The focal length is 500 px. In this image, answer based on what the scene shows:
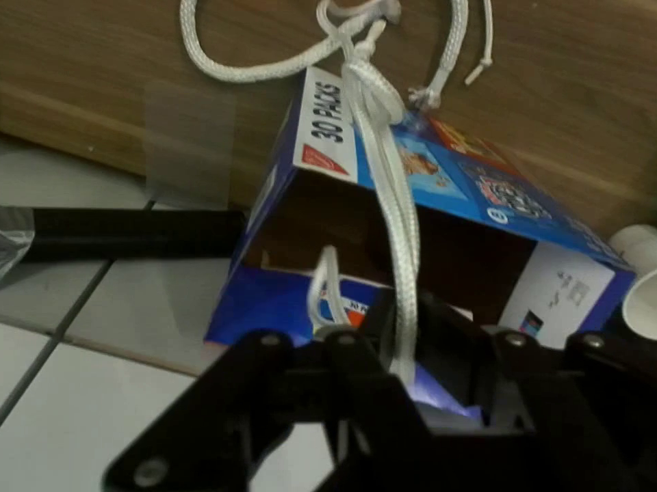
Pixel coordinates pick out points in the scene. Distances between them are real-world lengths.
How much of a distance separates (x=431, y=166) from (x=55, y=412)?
0.31m

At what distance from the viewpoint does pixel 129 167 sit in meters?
0.55

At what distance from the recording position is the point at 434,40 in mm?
478

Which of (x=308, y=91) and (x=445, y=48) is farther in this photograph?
(x=445, y=48)

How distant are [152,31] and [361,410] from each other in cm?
48.3

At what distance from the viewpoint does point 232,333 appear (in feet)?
1.27

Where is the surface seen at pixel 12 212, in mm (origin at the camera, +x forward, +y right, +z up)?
(409, -263, 28)

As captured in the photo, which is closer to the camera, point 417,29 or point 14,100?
point 417,29

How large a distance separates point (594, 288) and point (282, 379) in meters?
0.31

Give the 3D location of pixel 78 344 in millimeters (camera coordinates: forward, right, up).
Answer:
(374, -190, -75)

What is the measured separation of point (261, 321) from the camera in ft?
1.31

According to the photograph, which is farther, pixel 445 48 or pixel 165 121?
pixel 165 121

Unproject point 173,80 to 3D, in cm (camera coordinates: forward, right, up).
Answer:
(49.8, -15.5, 16.5)

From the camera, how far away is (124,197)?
1.793ft

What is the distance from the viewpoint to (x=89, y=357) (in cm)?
36.5

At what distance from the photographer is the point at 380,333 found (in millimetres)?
137

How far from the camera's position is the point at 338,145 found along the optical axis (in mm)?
334

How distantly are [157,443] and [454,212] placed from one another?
0.25 metres

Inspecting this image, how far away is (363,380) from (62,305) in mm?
369

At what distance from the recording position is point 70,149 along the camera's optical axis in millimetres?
536

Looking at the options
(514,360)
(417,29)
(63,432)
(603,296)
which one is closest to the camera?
(514,360)

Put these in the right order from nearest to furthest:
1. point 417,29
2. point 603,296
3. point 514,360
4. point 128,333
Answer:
point 514,360, point 603,296, point 128,333, point 417,29

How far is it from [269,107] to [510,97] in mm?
241
